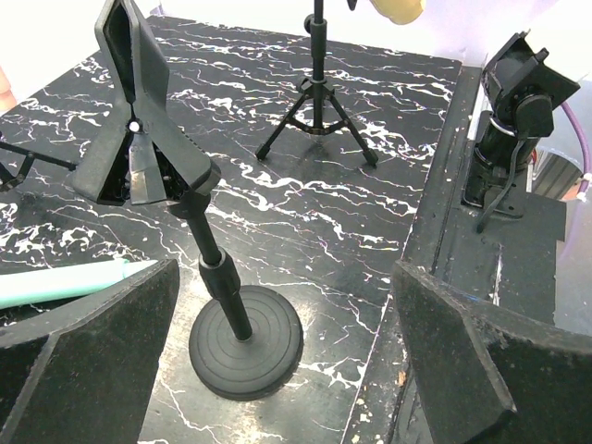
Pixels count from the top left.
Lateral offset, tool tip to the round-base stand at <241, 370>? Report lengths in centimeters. Left: 4.1 cm.
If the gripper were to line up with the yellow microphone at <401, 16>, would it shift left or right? Right.
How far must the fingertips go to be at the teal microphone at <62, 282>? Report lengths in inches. 12.8 in.
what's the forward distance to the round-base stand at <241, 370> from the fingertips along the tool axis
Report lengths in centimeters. 2.7 cm.
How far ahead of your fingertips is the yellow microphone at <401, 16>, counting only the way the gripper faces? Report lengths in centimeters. 14.0 cm.
